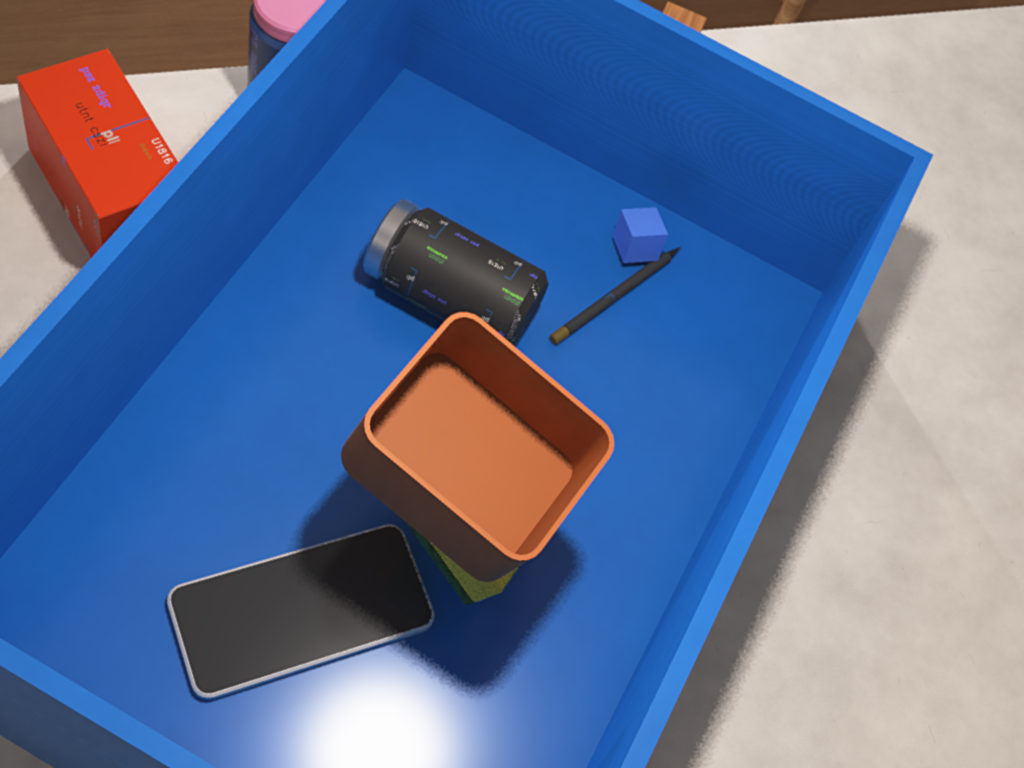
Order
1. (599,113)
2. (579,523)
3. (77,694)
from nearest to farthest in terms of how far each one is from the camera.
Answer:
(77,694)
(579,523)
(599,113)

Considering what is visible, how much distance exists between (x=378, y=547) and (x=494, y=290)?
0.193 m

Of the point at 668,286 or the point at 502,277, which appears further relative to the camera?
the point at 668,286

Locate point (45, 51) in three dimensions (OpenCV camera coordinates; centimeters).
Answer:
(-70.9, -50.5, 209.9)

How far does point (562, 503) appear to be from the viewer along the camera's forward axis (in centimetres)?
80.6

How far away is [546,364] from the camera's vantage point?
1000 mm

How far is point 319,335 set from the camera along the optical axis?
0.976 metres

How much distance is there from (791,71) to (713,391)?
345mm

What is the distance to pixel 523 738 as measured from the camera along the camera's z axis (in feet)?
2.821

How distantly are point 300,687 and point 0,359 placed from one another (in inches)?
10.63

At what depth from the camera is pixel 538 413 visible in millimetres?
839

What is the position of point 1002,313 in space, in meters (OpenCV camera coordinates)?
(0.393, -0.056, 1.107)

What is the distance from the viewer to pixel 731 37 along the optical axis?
1.206 meters

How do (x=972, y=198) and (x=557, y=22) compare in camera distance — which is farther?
(x=972, y=198)

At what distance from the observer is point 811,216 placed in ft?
3.361

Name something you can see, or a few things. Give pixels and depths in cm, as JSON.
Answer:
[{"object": "bin", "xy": [478, 449], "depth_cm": 84.1}, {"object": "phone", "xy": [298, 611], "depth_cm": 86.5}]

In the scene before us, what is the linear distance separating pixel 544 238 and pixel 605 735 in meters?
0.387

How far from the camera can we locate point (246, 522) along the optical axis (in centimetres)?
89.7
